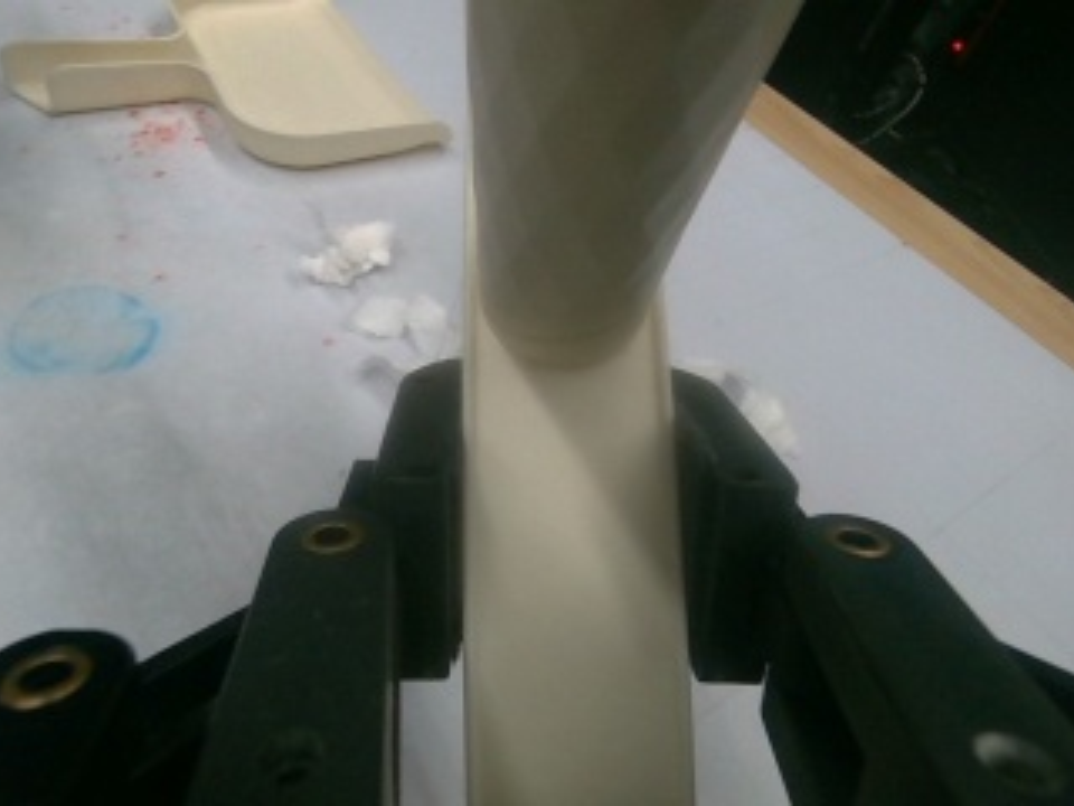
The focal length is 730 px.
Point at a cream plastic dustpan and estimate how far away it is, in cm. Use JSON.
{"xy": [273, 58], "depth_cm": 40.2}
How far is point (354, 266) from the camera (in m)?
0.30
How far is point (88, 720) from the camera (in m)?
0.05
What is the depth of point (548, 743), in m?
0.08
